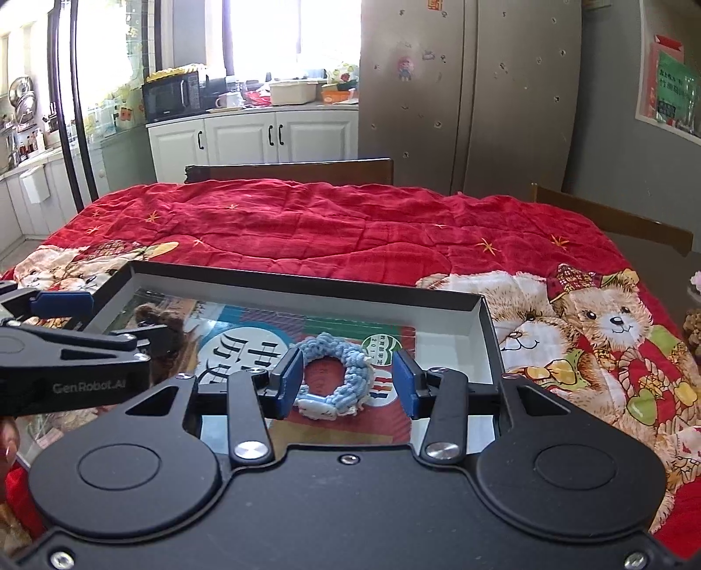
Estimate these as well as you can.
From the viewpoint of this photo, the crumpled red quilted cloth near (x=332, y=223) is 38.6 centimeters away.
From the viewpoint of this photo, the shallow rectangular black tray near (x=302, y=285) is 24.6 centimeters away.
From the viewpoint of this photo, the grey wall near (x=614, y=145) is 82.8 centimeters away.
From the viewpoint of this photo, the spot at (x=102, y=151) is 145.9 centimeters away.
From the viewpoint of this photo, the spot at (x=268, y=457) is 5.3 centimeters away.
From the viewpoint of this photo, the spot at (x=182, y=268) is 25.9 centimeters away.
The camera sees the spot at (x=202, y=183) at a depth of 50.3 centimeters.
